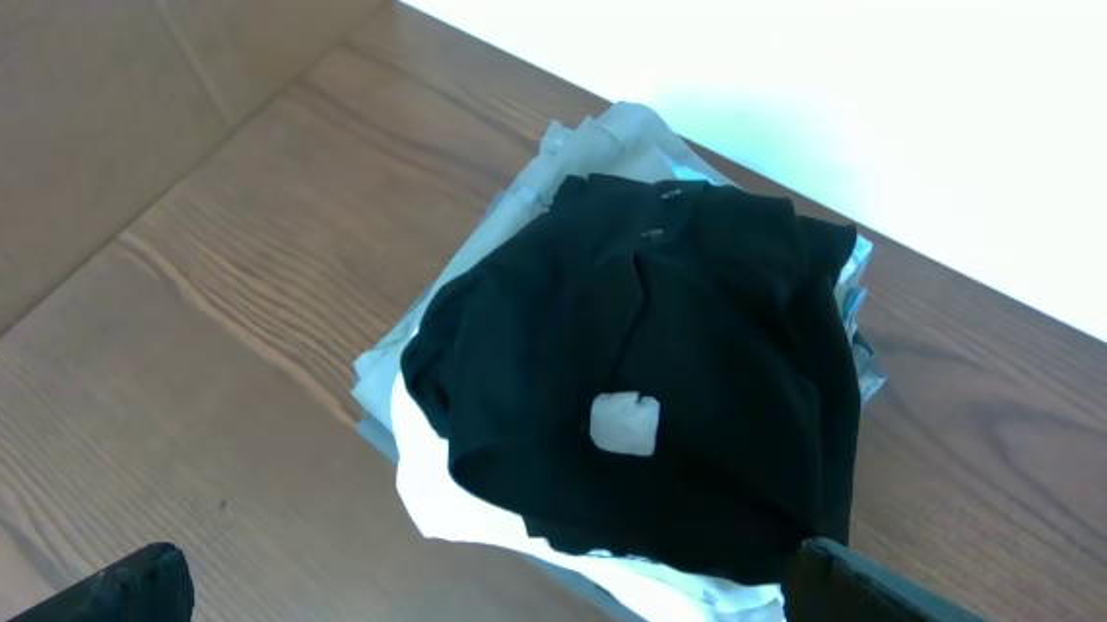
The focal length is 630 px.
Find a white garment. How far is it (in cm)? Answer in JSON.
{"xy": [661, 582], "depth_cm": 29.7}
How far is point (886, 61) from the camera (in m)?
0.386
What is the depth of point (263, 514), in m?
0.413
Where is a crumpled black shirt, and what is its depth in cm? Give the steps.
Pixel: (700, 310)
Edges: (405, 353), (859, 396)
Size in pixels = sqrt((859 - 405)^2 + (396 - 353)^2) = 456 px
Real size ≈ 22.3 cm
Depth = focal length * real size / size in pixels = 630 * 22.3 / 456 = 30.8 cm
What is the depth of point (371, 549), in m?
0.400
